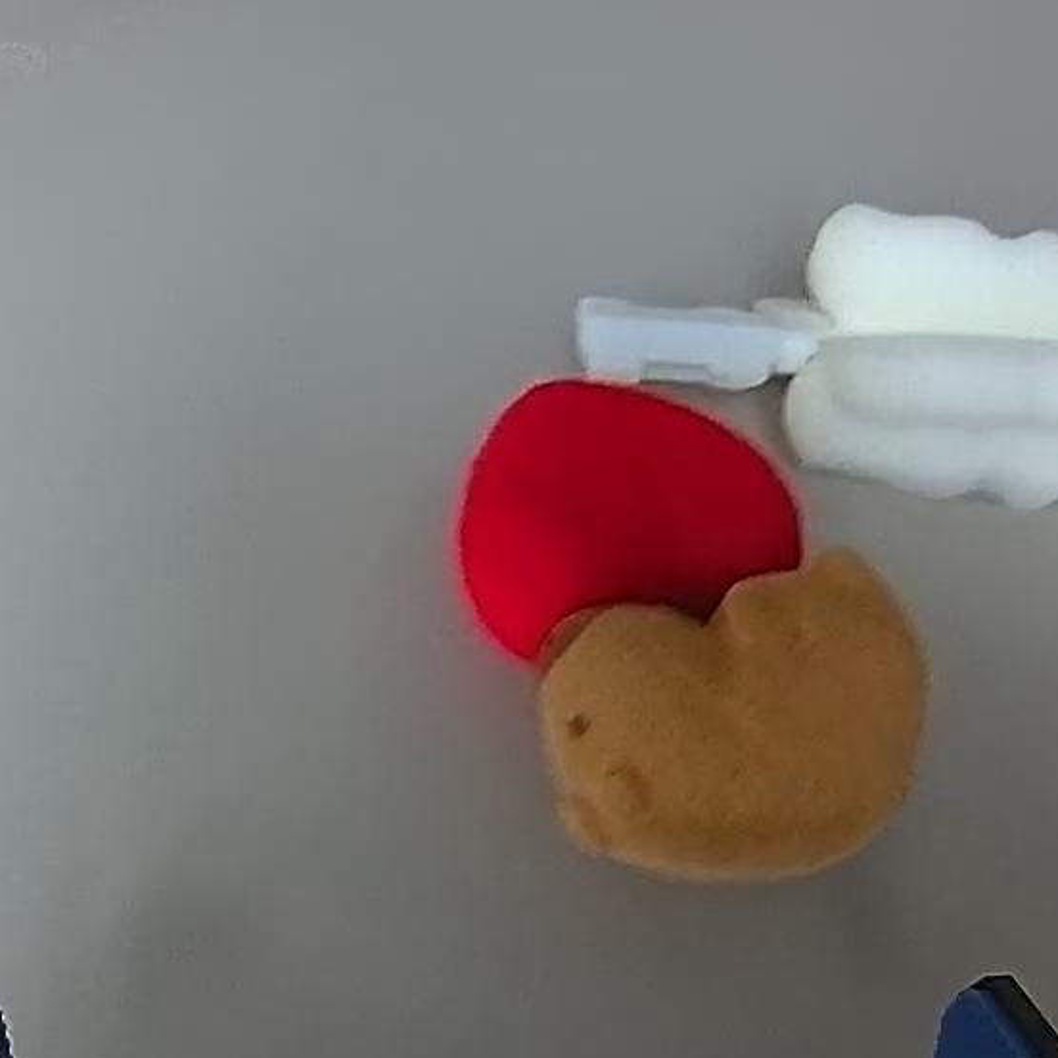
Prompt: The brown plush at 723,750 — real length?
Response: About 4.5 cm, I think.

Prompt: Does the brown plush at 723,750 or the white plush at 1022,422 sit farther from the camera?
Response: That's the white plush.

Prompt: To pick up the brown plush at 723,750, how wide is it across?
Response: Close to 3.1 cm.

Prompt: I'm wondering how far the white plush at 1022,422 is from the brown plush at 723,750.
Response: I'd say 8.9 cm.

